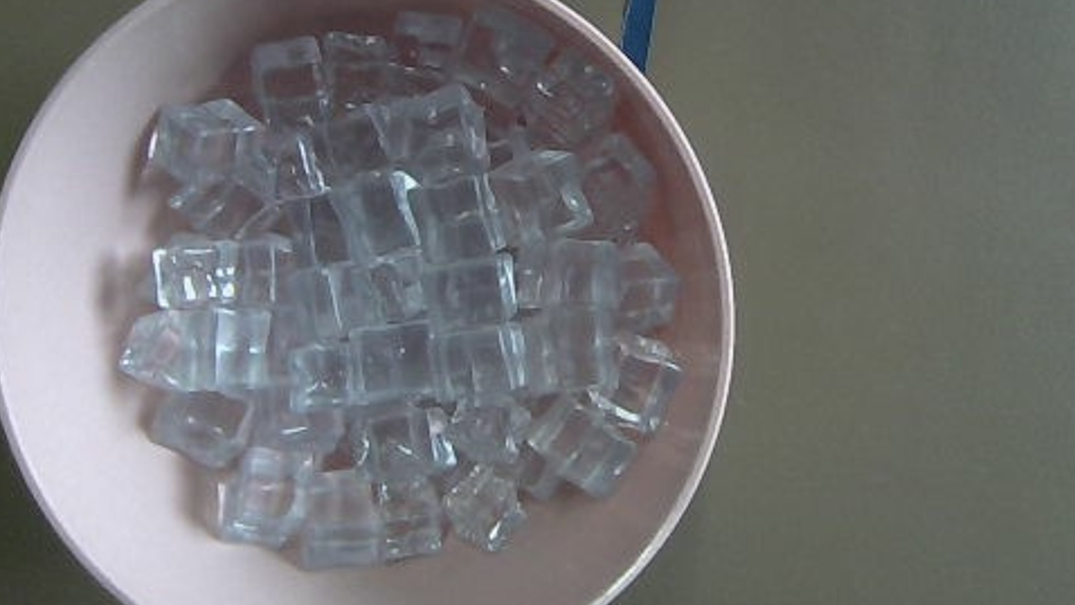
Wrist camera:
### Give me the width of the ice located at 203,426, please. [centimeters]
~3.0 cm

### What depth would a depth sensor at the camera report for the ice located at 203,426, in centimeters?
~32.4 cm

